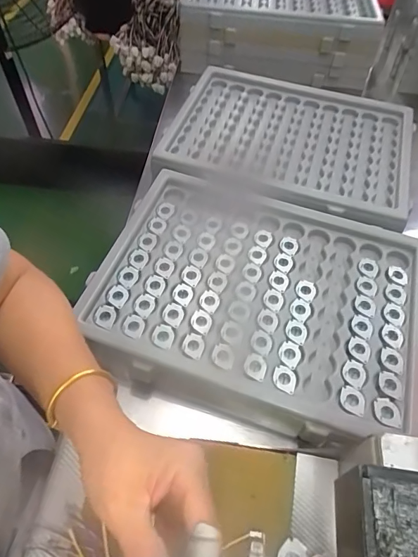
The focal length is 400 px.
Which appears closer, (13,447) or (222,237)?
(13,447)

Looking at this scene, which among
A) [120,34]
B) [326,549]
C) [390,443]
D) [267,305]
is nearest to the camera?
[390,443]

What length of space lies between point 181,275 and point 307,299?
0.523ft

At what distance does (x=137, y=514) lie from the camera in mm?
219

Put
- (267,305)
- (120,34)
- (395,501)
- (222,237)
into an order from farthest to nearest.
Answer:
(120,34) > (222,237) > (267,305) > (395,501)

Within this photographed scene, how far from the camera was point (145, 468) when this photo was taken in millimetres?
238

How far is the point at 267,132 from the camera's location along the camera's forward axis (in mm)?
678

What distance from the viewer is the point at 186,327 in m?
0.469

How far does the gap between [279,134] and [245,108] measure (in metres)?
0.084

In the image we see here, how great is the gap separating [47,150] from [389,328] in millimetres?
842

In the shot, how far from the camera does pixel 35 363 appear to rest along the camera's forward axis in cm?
32.7

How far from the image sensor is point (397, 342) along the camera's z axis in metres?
0.469

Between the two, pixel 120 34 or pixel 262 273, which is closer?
pixel 262 273

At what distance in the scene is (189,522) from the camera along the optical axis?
223 millimetres

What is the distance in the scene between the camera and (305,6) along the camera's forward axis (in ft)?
2.707

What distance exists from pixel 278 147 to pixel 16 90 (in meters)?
0.960

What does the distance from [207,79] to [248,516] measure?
2.277 ft

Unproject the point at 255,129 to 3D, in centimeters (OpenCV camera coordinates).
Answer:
(8.2, -26.2, 69.1)

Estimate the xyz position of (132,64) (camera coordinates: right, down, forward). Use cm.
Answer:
(-29.4, -82.7, 151.3)

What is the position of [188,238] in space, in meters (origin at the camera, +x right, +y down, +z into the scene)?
(-0.028, -0.054, 0.539)

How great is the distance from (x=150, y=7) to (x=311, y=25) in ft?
2.864

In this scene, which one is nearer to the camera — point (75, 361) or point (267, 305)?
point (75, 361)

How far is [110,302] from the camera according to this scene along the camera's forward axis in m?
0.483
